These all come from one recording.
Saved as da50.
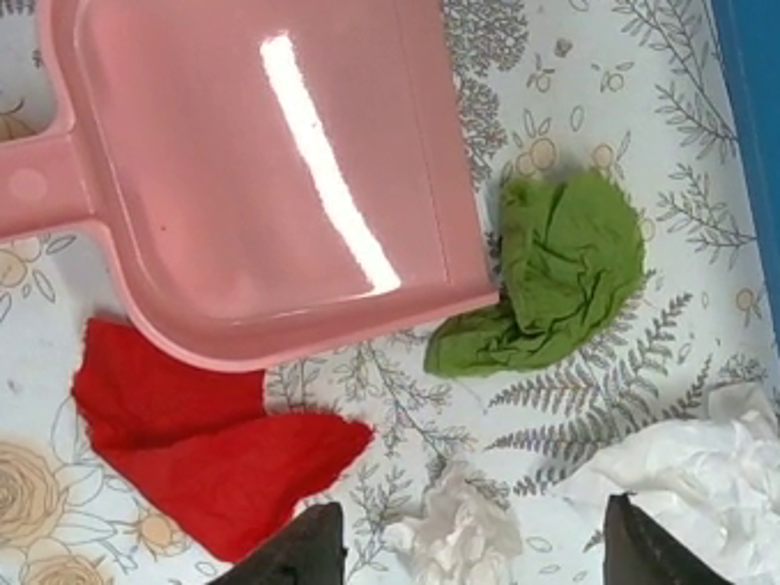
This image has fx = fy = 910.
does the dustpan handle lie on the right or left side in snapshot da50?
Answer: Left
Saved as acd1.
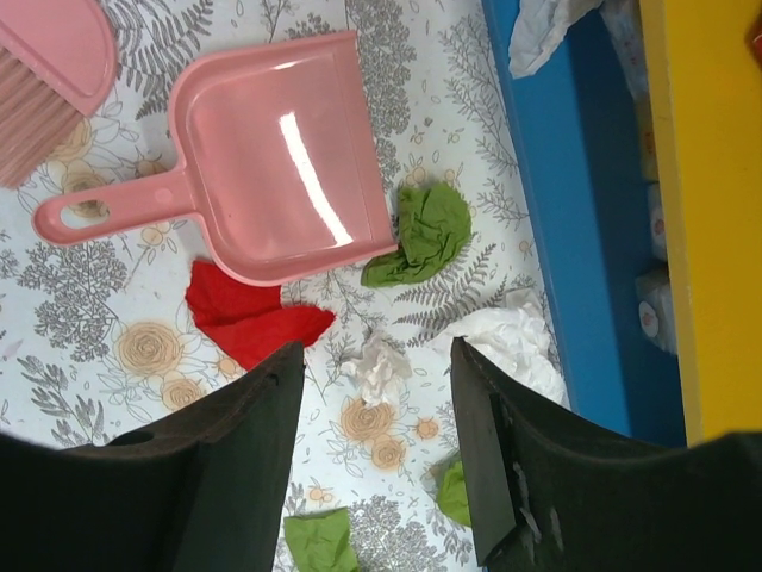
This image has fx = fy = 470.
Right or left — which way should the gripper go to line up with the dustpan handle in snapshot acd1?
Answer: Left
